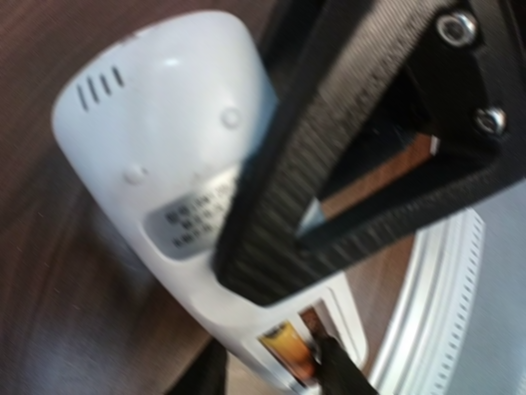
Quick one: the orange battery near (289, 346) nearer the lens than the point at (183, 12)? Yes
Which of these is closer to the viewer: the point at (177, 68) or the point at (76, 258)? The point at (177, 68)
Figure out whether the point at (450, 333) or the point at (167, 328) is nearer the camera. The point at (167, 328)
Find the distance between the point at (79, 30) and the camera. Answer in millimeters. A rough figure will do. 151 mm
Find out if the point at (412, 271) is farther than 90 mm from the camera Yes
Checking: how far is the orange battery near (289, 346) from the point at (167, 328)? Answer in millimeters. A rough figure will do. 99 mm
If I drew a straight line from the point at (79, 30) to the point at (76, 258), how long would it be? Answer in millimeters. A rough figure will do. 172 mm
